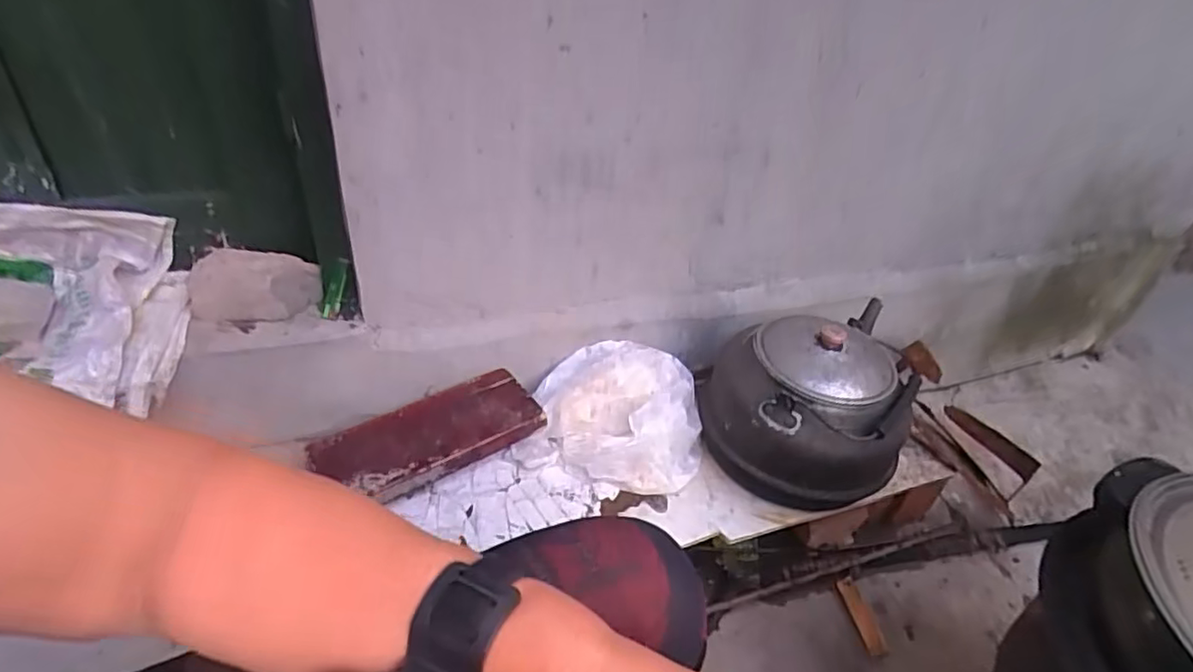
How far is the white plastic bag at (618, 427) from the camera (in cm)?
85.4
